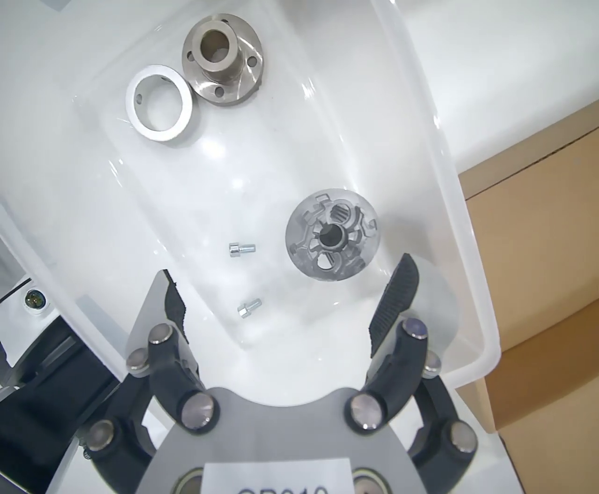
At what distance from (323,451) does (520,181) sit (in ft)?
0.856

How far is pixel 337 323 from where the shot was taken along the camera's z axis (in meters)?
0.226

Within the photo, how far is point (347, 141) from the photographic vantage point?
6.95 inches

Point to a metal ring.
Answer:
[159, 102]

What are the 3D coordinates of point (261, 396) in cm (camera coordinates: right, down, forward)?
(-3.1, 16.9, 24.9)

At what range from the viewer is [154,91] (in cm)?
16.5

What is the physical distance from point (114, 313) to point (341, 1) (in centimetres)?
32.8

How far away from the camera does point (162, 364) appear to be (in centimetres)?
7.2

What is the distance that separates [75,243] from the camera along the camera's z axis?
7.88 inches

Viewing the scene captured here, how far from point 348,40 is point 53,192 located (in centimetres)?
27.5

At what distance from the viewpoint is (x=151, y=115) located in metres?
0.170

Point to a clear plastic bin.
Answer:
(434, 154)

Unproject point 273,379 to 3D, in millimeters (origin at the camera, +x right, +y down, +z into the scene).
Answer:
(-18, 146, 243)

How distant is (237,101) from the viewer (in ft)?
0.528

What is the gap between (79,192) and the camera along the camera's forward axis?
7.41 inches

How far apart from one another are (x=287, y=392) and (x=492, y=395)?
204mm

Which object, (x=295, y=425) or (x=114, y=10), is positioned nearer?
(x=295, y=425)

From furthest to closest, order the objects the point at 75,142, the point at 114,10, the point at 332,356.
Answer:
the point at 332,356, the point at 75,142, the point at 114,10

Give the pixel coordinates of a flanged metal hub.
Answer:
[221,65]

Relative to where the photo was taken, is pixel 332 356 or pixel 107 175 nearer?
pixel 107 175
